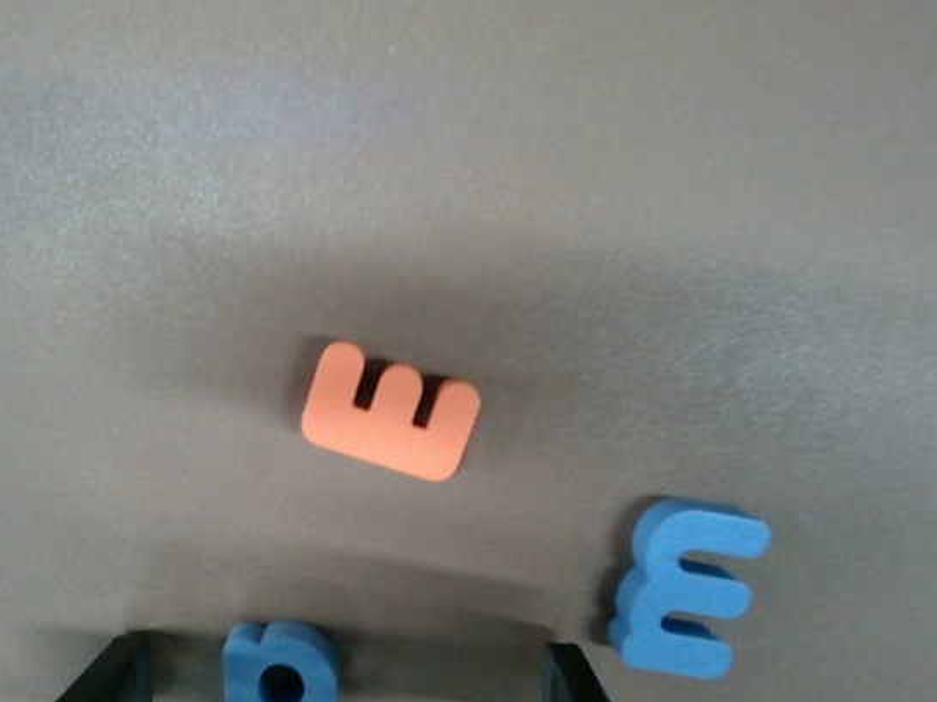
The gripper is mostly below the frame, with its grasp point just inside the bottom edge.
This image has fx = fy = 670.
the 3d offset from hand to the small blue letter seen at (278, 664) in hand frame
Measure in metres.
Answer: 0.014 left, 0.011 up, 0.018 back
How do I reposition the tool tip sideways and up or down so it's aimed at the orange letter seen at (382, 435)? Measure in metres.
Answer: 0.009 right, 0.062 up
